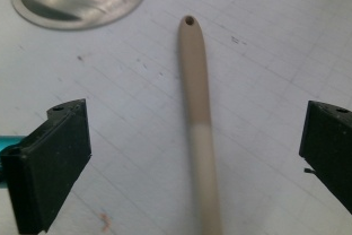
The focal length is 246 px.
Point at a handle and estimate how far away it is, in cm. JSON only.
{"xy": [194, 70], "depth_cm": 20.4}
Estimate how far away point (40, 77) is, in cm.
20.8
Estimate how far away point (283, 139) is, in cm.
18.5
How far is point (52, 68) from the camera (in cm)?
21.4
